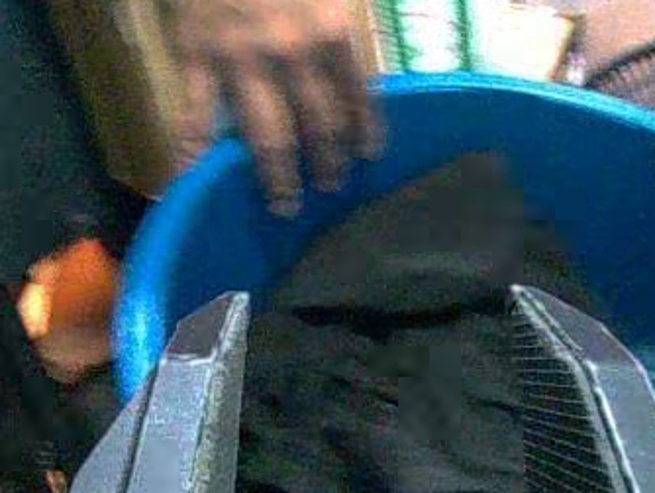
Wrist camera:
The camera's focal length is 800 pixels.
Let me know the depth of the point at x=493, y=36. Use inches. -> 18.2 in
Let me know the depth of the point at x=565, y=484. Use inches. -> 3.4 in
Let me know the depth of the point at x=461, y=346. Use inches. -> 15.9 in
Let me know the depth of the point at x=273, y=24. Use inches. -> 12.9 in
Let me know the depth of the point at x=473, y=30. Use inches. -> 17.8 in
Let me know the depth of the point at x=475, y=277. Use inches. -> 15.7 in
